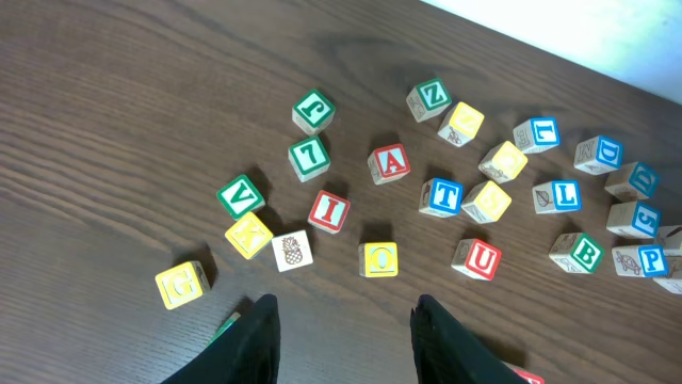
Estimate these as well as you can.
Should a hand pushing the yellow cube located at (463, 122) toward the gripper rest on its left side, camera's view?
No
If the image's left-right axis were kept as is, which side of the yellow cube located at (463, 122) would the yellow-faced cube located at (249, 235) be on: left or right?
Left
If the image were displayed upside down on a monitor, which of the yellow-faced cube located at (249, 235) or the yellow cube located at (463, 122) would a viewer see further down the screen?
The yellow cube
